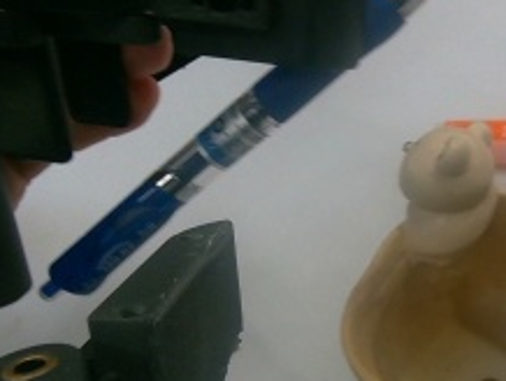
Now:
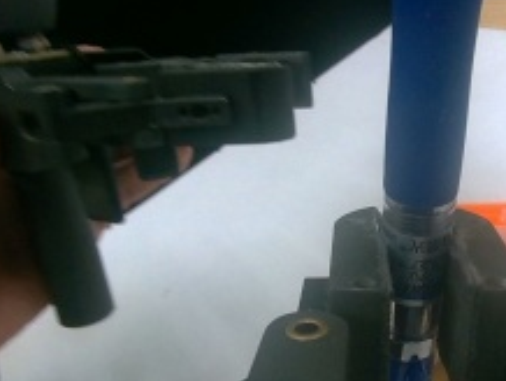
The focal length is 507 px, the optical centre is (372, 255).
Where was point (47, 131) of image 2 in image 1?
moved
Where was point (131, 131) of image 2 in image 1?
moved
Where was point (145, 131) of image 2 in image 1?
moved
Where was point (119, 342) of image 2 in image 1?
hidden
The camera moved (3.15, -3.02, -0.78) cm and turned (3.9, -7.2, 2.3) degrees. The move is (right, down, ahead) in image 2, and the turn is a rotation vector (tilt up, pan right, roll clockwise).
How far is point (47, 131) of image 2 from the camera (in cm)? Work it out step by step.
Same point in image 1: it moved, so can't triangulate
Depth ≈ 14.7 cm
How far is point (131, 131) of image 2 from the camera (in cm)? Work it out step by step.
Same point in image 1: it moved, so can't triangulate
Depth ≈ 15.8 cm
